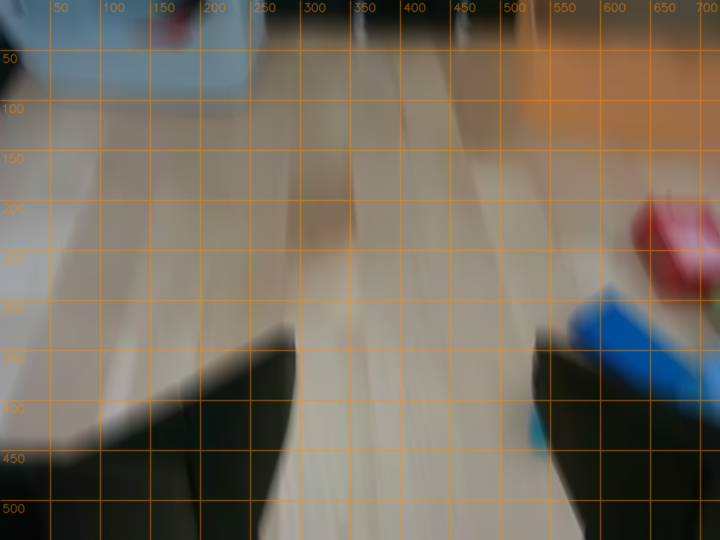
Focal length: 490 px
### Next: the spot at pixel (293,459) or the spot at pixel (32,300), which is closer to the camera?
The spot at pixel (293,459)

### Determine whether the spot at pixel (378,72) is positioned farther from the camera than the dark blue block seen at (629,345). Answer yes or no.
Yes

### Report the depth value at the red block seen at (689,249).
Approx. 30.4 cm

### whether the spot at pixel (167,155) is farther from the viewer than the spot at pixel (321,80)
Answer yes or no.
No

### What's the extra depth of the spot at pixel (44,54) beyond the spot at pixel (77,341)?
Approx. 10.6 cm

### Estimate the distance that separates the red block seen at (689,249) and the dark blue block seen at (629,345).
Approx. 8.6 cm

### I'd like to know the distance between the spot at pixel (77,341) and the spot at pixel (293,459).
Approx. 14.3 cm

